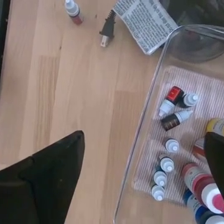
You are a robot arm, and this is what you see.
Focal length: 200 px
[request] To center the gripper's aim on the printed paper tag near [141, 22], which vertical direction in the camera picture? Format: JSON
[reply] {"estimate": "up"}
[request] How far forward until the jaws are level with the printed paper tag near [141, 22] (centimetres)? Format: JSON
[reply] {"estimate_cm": 21.3}
